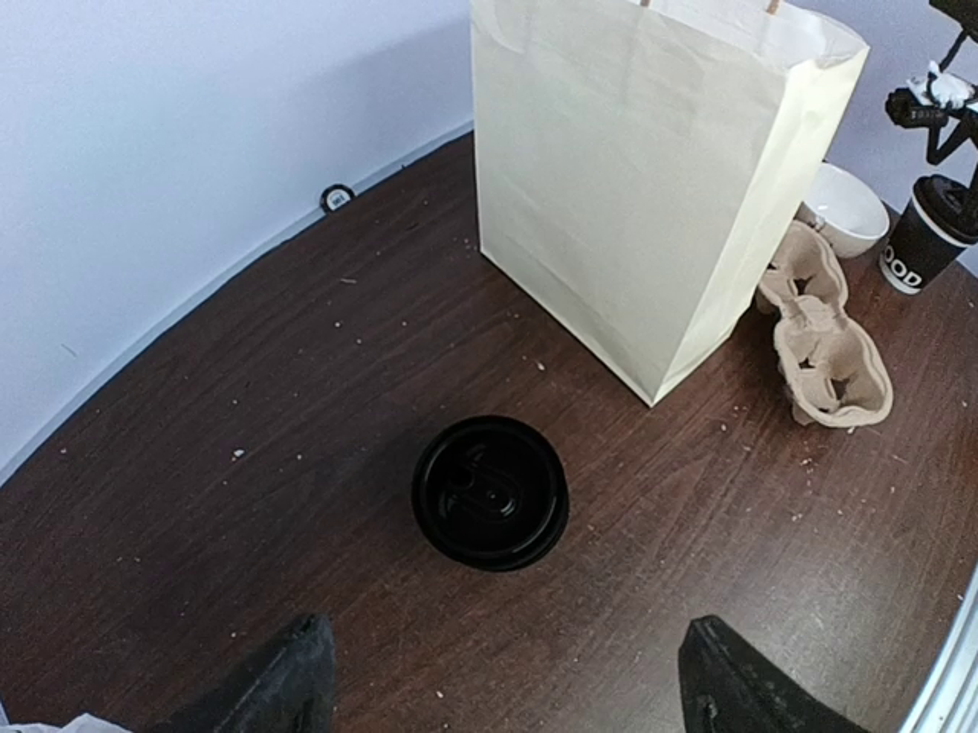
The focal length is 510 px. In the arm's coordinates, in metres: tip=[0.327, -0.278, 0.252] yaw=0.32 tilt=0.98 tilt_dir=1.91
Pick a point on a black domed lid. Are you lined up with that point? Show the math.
Black domed lid: pixel (491, 484)
Where the gripper would land if it went straight down: (518, 661)
Error right in the picture: about -0.016 m
Error up in the picture: about 0.105 m
Picture right, in the arm's axes = (cos(yaw), sin(yaw)) = (cos(0.32), sin(0.32)) = (0.949, 0.315)
Picture up, in the arm's axes = (-sin(yaw), cos(yaw)) = (-0.315, 0.949)
Move = error right * picture right + error up * picture up = -0.016 * (0.949, 0.315) + 0.105 * (-0.315, 0.949) = (-0.048, 0.095) m
Goal = tip + move = (0.327, -0.278) + (-0.048, 0.095) = (0.279, -0.183) m
Distance to move = sqrt((-0.048)^2 + 0.095^2) = 0.106 m
Lined up (within 0.02 m)? 0.106 >= 0.02, so no
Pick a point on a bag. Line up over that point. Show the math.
Bag: pixel (653, 138)
Where the gripper would land if it went straight down: (518, 661)
Error right in the picture: about 0.070 m
Error up in the picture: about 0.218 m
Picture right, in the arm's axes = (cos(yaw), sin(yaw)) = (cos(0.32), sin(0.32)) = (0.949, 0.315)
Picture up, in the arm's axes = (-sin(yaw), cos(yaw)) = (-0.315, 0.949)
Move = error right * picture right + error up * picture up = 0.070 * (0.949, 0.315) + 0.218 * (-0.315, 0.949) = (-0.002, 0.229) m
Goal = tip + move = (0.327, -0.278) + (-0.002, 0.229) = (0.325, -0.049) m
Distance to move = sqrt((-0.002)^2 + 0.229^2) = 0.229 m
Lined up to begin with (within 0.02 m)? 0.229 >= 0.02, so no
